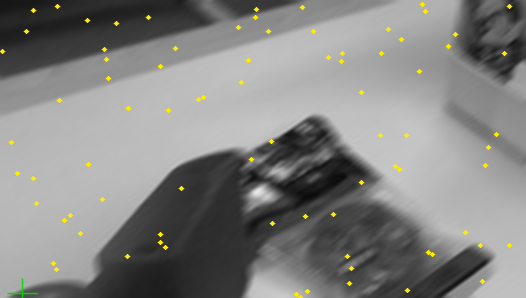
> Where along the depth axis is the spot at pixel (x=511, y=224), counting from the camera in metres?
0.349 m
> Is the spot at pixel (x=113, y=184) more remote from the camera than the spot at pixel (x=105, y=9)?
no
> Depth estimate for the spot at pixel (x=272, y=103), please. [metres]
0.450 m
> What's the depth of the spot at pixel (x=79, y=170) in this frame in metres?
0.386 m
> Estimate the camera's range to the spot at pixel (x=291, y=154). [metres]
0.385 m
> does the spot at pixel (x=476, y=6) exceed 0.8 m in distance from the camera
no
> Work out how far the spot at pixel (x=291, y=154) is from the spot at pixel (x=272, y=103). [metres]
0.076 m
